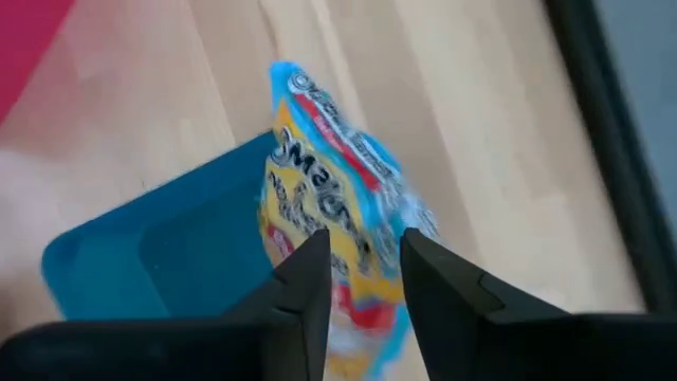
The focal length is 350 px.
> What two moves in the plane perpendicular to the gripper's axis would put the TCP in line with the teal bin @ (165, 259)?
In the gripper frame, pointing the fingers straight at the teal bin @ (165, 259) calls for a shift of 13.7cm to the left and 7.9cm down.
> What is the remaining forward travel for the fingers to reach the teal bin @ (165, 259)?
Close to 12.1cm.
